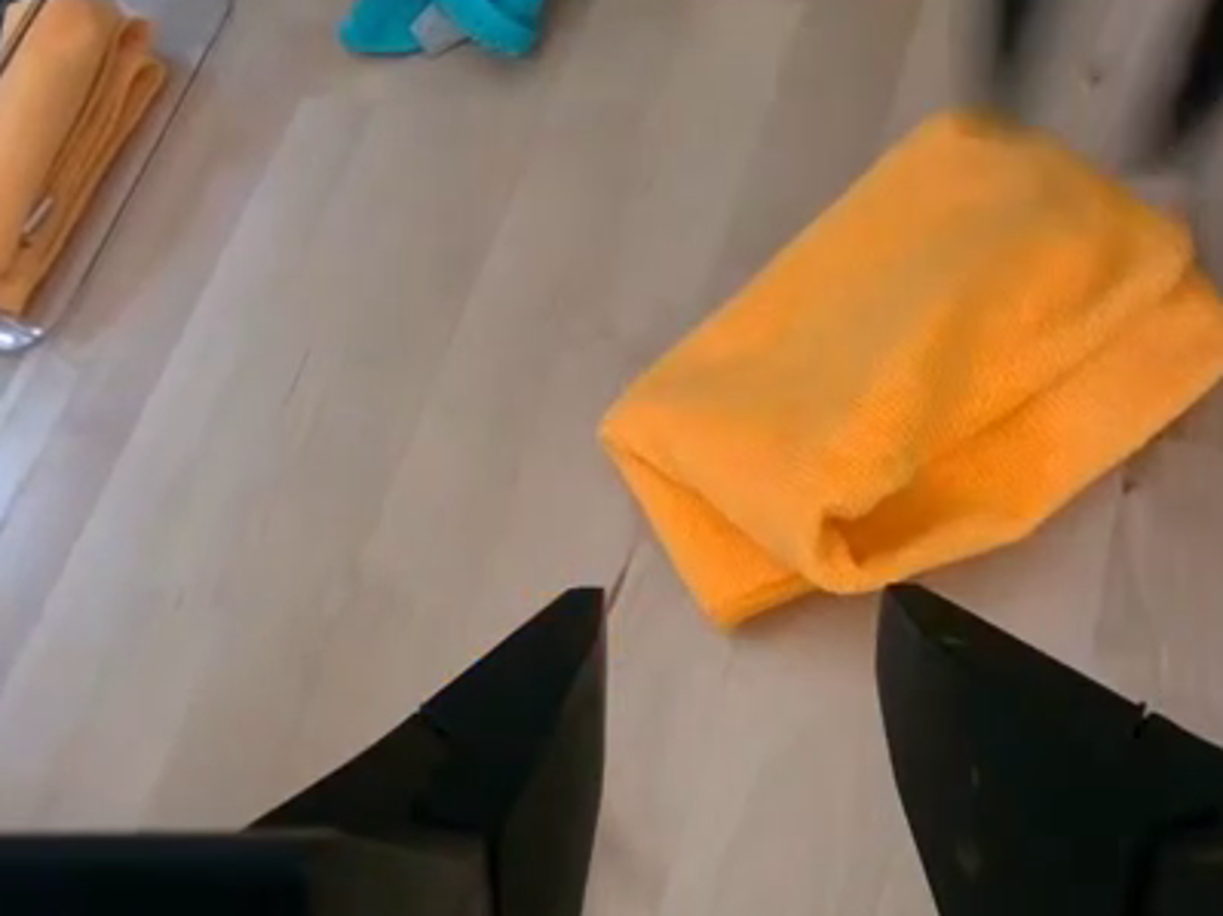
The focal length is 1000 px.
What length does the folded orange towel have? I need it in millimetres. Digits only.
167
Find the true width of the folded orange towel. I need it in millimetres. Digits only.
114
